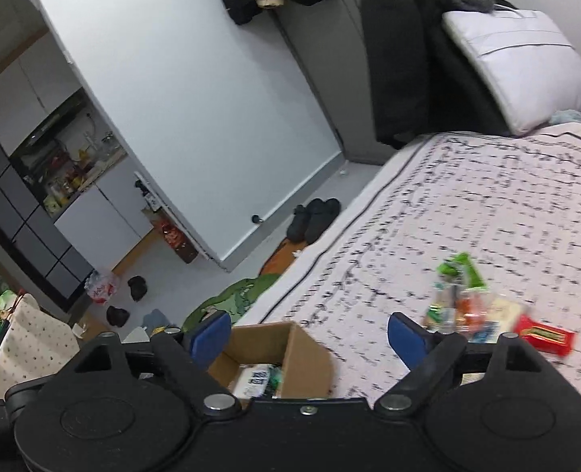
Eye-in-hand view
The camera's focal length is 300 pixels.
Question: What's the camera depth reading for the red packet @ (x=544, y=335)? No need to be exact. Tell me briefly.
Answer: 0.20 m or so.

Question: Find the distance between the box @ (x=300, y=347) and the camera. No need to be exact. Answer in a sentence.
Answer: It's about 0.28 m away.

Question: Give me the difference in range between the spot at pixel (x=309, y=193) and the white cushion @ (x=517, y=62), the first being farther. No need to be exact. Tell me briefly.
Answer: 1.24 m more distance.

Question: The spot at pixel (x=94, y=289) — depth? No need to be exact. Tell me briefly.
Answer: About 1.94 m.

Question: How far back from the lens is the spot at pixel (x=132, y=180)? No need to be exact. Tell me briefly.
Answer: Roughly 2.17 m from the viewpoint.

Question: how far away is the spot at pixel (x=125, y=91) from the camera in this shot
No need to be exact. Answer in a sentence.
Answer: It's 1.01 m away.

Question: Please tell me the depth of the spot at pixel (x=459, y=436) as seen from the camera. No need to be exact. Answer in a sentence.
Answer: It's 0.04 m away.

